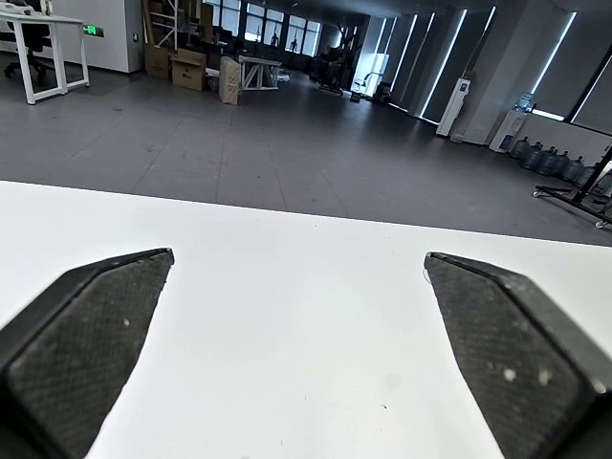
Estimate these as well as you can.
[request] What depth would a depth sensor at the camera report for the spot at pixel (12, 287)?
[reply] 222 mm.
[request] What depth would a depth sensor at the camera report for the spot at pixel (100, 247)?
[reply] 279 mm.
[request] What depth would a depth sensor at the camera report for the spot at pixel (23, 253)?
[reply] 251 mm.
[request] What depth would a depth sensor at the camera report for the spot at pixel (68, 277)?
[reply] 65 mm.
[request] What depth would a depth sensor at the camera report for the spot at pixel (25, 221)?
[reply] 284 mm.
[request] What depth would a depth sensor at the camera report for the spot at pixel (347, 228)?
[reply] 421 mm.
[request] How far off is the spot at pixel (323, 360) from whoever took this picture?
[reply] 228 mm.
